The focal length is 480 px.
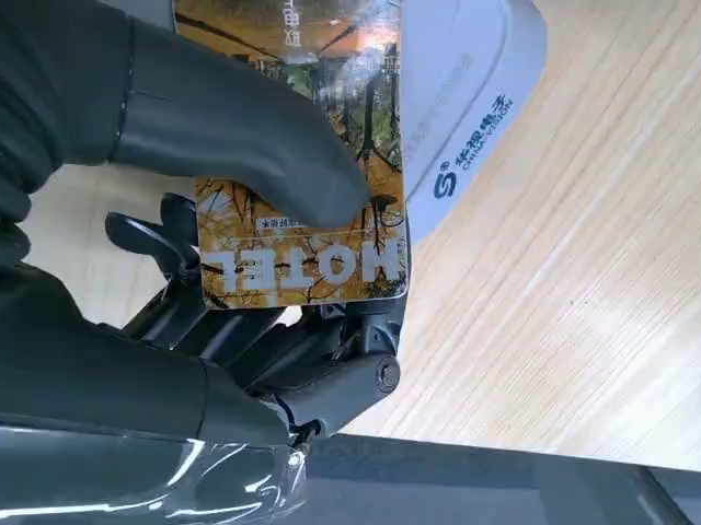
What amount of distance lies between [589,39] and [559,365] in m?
0.18

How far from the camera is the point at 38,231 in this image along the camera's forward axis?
0.17m

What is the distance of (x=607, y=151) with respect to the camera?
0.20 metres

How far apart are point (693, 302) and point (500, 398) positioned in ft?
0.42

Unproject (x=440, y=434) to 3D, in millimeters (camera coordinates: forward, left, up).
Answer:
(287, -55, -105)

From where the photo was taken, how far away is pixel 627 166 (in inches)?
8.14

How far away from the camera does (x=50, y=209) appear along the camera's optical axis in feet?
0.56

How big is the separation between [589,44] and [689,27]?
0.04 m

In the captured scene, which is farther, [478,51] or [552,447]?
[552,447]

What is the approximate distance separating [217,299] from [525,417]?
0.826ft

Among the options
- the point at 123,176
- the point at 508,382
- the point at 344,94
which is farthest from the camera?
the point at 508,382

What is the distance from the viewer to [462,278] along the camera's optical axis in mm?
219

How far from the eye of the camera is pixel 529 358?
0.27 m

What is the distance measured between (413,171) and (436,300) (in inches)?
3.05

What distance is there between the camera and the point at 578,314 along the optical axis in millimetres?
257

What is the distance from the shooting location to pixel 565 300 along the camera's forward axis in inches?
9.74

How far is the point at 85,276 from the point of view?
189mm

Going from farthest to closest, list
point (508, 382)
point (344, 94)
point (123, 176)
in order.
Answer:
point (508, 382) > point (123, 176) > point (344, 94)

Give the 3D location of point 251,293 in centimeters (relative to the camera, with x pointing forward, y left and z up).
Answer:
(11.7, 2.4, -0.8)

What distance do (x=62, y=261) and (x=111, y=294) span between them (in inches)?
0.87

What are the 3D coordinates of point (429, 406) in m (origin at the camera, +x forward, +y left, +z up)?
(0.268, -0.045, -0.082)

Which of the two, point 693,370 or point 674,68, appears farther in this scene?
point 693,370

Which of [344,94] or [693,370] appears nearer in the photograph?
[344,94]
